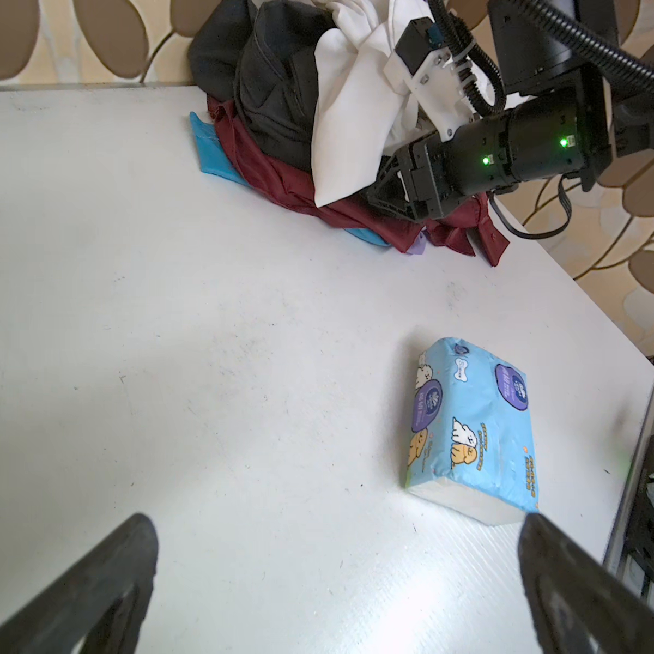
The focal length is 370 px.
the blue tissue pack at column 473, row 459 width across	4.2 in
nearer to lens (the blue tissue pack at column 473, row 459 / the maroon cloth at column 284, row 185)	The blue tissue pack
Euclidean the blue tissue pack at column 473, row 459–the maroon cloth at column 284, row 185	13.5 in
